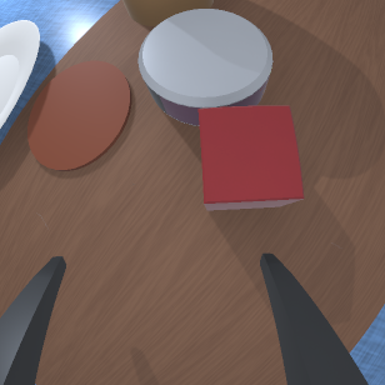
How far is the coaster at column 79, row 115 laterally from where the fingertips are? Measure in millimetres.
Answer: Estimate: 66 mm to the left.
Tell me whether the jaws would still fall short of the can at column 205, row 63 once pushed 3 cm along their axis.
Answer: Yes.
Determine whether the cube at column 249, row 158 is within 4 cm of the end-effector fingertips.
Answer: No.
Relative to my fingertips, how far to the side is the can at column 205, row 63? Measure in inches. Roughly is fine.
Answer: 1 in to the right, roughly.
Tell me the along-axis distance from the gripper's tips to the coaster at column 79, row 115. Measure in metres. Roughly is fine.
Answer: Around 0.09 m forward.
